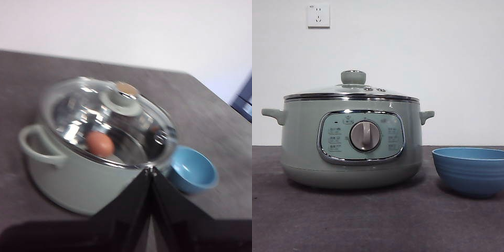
- sideways offset the steamer near (78, 174) vs gripper
Reply in plain English.
- Close to 9.7 cm left.
- Guess how far the steamer near (78, 174) is from the lens. Reply in plain English.
- 32.4 cm.
